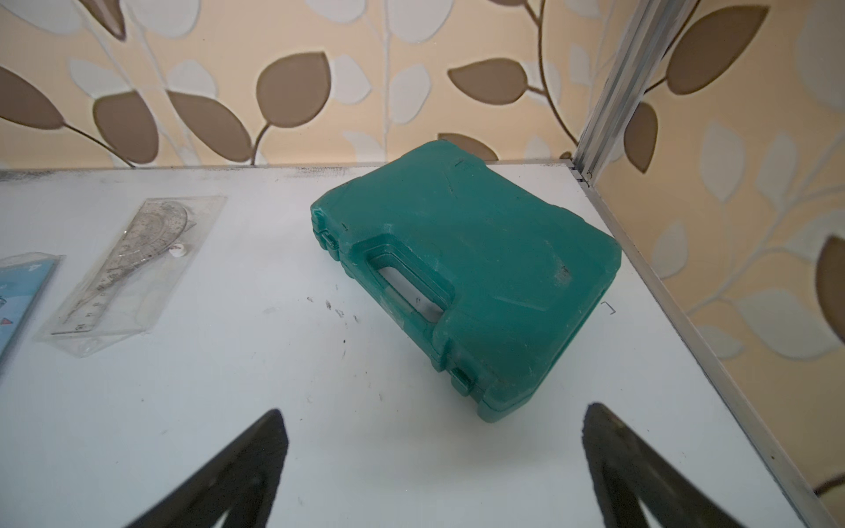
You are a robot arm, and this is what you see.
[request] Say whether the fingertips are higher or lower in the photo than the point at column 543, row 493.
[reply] higher
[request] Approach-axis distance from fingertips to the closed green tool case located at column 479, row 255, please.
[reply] 0.161 m
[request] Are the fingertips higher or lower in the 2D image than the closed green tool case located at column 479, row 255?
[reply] lower
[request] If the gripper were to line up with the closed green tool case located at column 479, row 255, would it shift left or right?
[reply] right
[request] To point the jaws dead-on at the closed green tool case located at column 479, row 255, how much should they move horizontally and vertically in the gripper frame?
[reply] right: 0.040 m and down: 0.020 m
